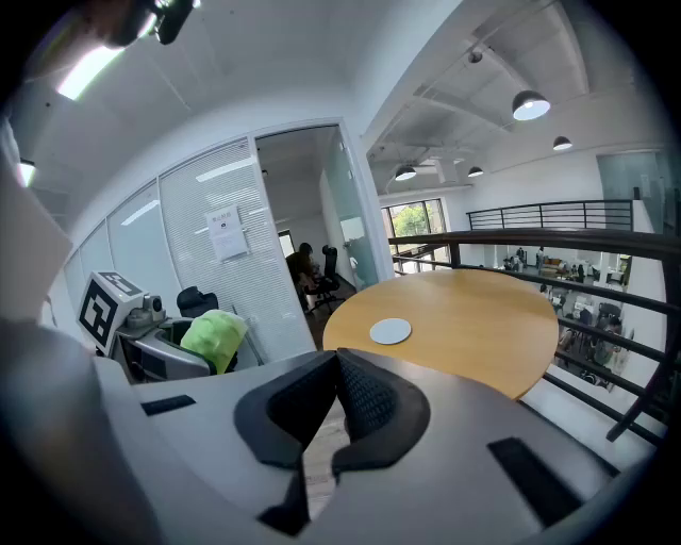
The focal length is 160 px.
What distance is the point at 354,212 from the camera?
70.07 inches

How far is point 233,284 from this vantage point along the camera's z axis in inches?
52.91

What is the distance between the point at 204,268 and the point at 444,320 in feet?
5.96

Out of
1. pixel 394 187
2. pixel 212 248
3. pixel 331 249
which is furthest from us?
pixel 394 187

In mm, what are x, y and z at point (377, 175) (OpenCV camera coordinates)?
(1118, -2739, 4275)

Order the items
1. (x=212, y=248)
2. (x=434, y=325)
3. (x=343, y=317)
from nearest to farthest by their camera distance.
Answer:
(x=434, y=325) → (x=343, y=317) → (x=212, y=248)

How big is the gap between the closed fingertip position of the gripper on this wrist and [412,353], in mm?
449

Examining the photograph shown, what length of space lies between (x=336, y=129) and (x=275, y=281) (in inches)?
69.52

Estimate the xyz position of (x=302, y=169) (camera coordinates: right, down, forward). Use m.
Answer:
(-0.936, -2.518, 3.684)

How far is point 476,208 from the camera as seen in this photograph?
503.9 centimetres

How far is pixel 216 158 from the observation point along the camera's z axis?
113.5cm

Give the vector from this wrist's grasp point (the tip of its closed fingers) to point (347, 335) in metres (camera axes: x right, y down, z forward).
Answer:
(0.041, 0.228, 0.526)

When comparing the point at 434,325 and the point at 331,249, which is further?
the point at 331,249

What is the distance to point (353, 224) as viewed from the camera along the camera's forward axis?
1.92m

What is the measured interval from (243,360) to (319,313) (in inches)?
66.25

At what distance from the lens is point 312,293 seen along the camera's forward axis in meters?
2.76

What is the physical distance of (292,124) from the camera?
1.25m

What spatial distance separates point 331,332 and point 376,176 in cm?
480.2

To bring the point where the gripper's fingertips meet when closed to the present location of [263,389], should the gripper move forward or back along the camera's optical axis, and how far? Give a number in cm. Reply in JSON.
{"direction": "back", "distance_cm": 4.9}

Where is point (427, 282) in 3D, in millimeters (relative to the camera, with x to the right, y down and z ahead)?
(533, 89, 898)

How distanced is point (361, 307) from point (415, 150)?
535.8 centimetres

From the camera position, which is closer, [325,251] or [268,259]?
[268,259]

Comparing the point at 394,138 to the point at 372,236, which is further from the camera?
the point at 394,138

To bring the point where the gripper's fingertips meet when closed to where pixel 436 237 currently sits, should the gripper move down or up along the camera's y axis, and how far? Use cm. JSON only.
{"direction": "up", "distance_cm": 28.4}

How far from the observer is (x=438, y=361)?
0.37m

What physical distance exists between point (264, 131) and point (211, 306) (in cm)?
167.1

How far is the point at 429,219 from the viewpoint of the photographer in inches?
230.48
